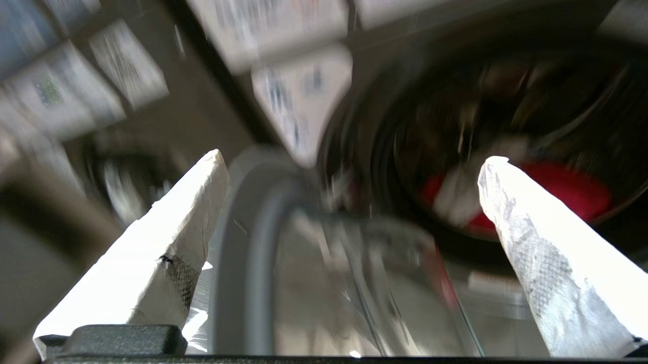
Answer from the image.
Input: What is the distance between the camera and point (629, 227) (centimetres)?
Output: 48.0 centimetres
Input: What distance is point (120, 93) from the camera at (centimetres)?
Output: 50.4 centimetres
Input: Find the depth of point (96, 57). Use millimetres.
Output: 457 millimetres
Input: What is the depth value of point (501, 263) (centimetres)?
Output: 60.4 centimetres
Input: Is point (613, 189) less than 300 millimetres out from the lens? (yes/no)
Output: no
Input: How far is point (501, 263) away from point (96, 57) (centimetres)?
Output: 73.0 centimetres
